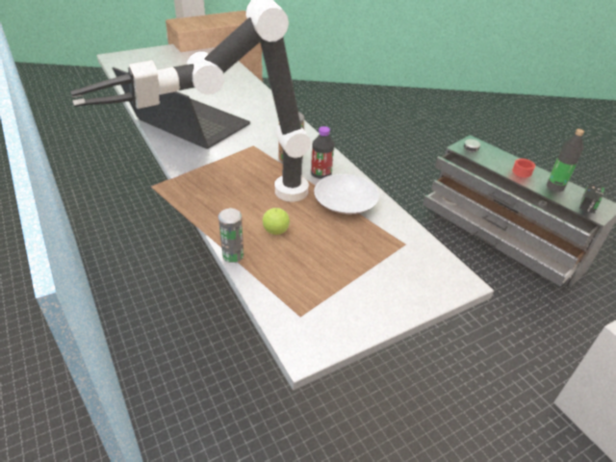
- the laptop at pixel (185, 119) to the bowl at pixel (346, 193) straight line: 0.56 m
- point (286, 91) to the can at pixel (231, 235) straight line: 0.37 m
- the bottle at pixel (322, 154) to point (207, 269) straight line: 1.26 m
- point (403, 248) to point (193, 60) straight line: 0.69 m
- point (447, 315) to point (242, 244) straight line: 0.50 m
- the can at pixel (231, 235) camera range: 1.15 m
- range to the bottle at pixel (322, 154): 1.45 m
